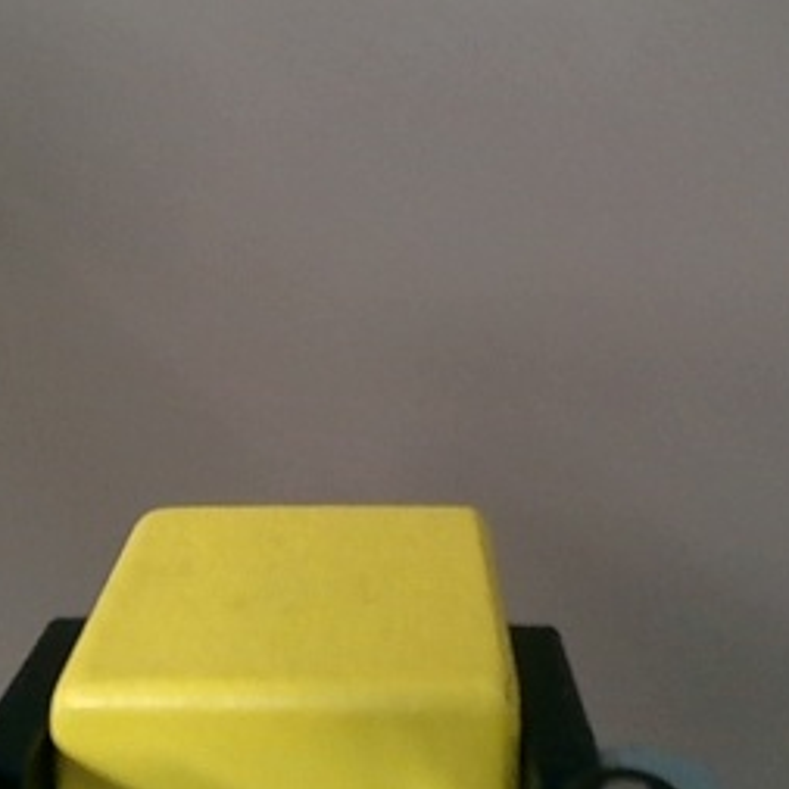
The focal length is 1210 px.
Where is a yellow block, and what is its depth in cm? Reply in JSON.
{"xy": [282, 706], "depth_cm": 12.4}
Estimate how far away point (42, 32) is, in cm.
38.5
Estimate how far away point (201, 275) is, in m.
0.387
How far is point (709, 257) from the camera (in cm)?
35.9
